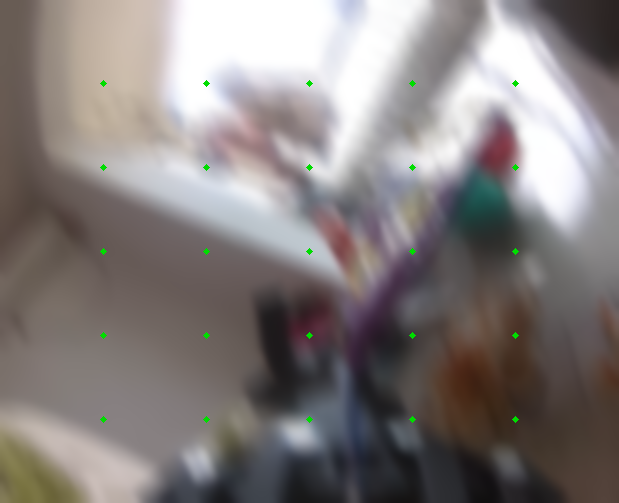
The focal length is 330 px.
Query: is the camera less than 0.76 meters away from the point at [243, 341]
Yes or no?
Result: no
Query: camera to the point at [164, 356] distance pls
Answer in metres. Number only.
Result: 1.61
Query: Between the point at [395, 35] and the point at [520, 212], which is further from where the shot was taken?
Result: point at [395, 35]
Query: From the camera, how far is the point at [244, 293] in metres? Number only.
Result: 1.83
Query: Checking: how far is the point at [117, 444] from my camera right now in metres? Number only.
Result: 1.20
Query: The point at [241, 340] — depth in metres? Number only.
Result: 1.82
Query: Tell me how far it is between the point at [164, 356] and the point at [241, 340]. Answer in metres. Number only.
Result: 0.47
